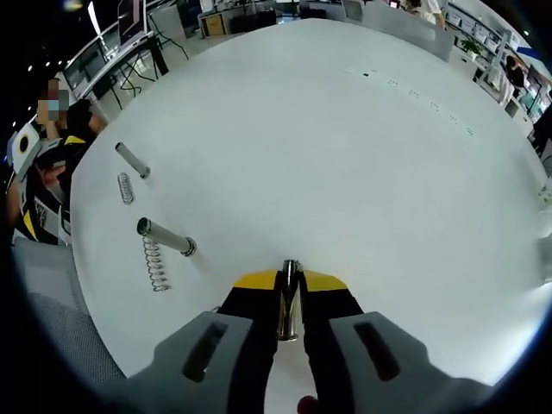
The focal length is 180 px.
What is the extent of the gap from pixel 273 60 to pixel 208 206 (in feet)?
1.132

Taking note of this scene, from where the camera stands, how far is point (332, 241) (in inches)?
5.18

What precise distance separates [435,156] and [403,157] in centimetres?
5.7

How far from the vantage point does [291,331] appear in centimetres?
9.9

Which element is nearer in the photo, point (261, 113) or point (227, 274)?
point (227, 274)

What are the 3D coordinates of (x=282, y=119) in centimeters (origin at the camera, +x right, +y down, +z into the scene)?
(-0.2, -9.3, 20.3)

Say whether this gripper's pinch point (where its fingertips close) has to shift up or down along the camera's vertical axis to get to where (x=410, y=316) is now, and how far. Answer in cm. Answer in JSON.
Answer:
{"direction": "down", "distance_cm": 2.9}

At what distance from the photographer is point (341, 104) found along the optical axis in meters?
0.214

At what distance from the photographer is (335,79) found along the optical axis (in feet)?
0.830

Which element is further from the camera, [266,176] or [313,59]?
[313,59]

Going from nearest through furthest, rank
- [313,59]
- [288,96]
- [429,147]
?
[429,147], [288,96], [313,59]

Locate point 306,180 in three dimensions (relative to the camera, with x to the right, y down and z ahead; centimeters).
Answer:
(2.0, -1.5, 15.9)

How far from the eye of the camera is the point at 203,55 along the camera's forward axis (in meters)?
0.399

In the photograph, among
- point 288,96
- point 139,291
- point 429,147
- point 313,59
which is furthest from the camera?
point 313,59

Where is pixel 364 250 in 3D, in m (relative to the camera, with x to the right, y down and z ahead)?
(0.061, 0.039, 0.125)

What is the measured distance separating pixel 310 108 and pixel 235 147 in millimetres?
107

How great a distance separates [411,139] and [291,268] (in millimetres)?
204

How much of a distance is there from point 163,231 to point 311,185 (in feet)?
0.401

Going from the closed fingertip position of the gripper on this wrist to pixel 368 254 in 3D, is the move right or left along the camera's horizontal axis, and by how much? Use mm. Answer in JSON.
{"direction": "right", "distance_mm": 60}

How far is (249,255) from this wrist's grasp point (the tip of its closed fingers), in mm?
35

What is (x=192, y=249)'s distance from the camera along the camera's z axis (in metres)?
0.133

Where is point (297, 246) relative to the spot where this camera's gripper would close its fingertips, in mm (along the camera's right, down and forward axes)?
(6, -26, 6)

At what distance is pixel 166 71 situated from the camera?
0.540 metres

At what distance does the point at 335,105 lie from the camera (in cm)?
21.3

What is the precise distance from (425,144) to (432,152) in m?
0.014

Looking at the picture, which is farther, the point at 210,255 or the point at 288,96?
the point at 288,96

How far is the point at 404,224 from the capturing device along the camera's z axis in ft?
0.429
